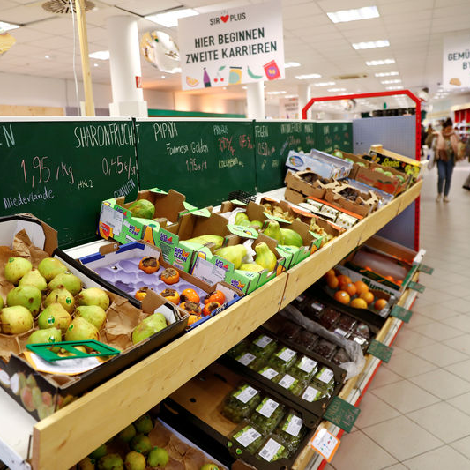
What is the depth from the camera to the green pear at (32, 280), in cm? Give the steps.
Edges: (18, 283), (47, 283)
Physical size across the view ≈ 8.5 cm
Size in the image = 47 - 18 = 29 px
Focal length ≈ 440 px
Depth = focal length × physical size / size in the image = 440 × 8.5 / 29 = 129.0 cm
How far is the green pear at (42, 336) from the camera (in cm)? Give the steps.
Edges: (28, 337), (62, 334)
Physical size across the view ≈ 8.5 cm
Size in the image = √((62 - 28)² + (337 - 334)²) = 34 px
Depth = focal length × physical size / size in the image = 440 × 8.5 / 34 = 110.0 cm
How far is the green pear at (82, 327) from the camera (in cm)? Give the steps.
Edges: (65, 332), (99, 332)
Physical size across the view ≈ 8.7 cm
Size in the image = 99 - 65 = 34 px
Depth = focal length × physical size / size in the image = 440 × 8.7 / 34 = 112.6 cm
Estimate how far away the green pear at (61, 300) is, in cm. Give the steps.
Edges: (44, 301), (75, 301)
Physical size across the view ≈ 8.8 cm
Size in the image = 75 - 44 = 31 px
Depth = focal length × physical size / size in the image = 440 × 8.8 / 31 = 124.9 cm
